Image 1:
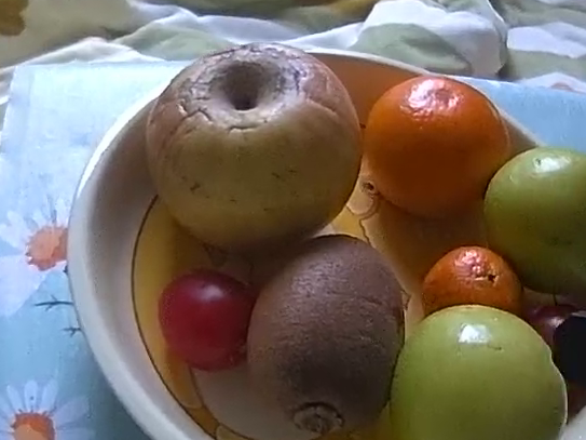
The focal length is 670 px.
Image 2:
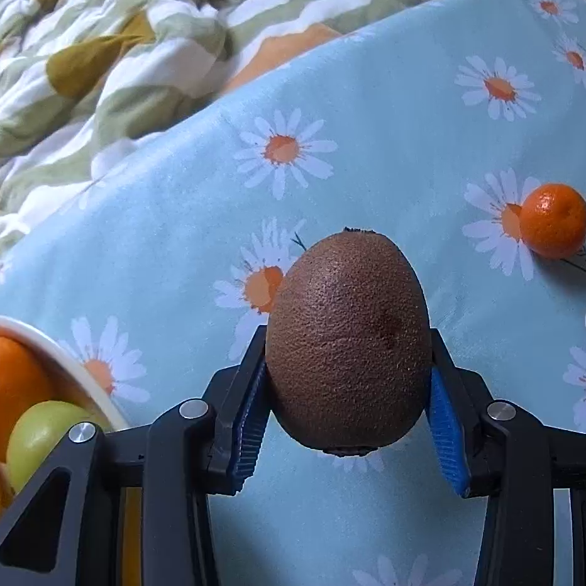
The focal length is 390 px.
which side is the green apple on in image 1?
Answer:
right
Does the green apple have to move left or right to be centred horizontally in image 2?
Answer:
right
